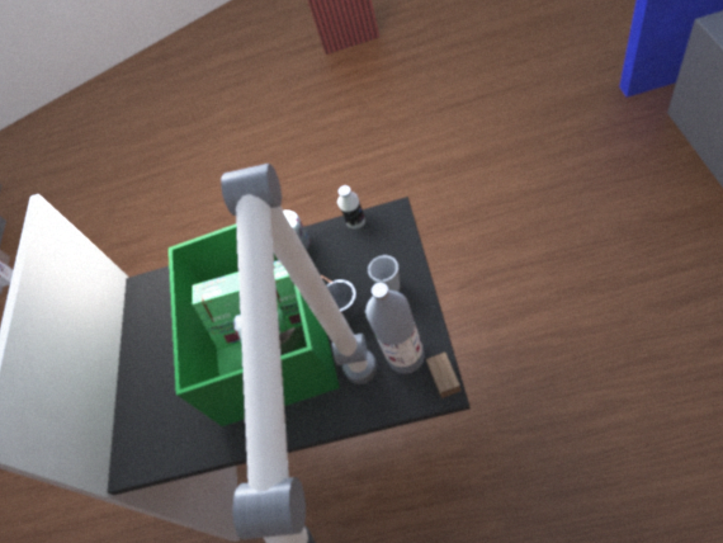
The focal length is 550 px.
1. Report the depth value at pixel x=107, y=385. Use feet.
4.6
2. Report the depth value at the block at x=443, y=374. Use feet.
4.0
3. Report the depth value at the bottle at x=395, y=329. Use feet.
3.6
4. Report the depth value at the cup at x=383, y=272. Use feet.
4.6
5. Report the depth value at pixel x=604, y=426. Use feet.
6.1
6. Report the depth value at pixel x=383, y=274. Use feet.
4.6
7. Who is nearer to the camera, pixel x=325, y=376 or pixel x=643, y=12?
pixel x=325, y=376
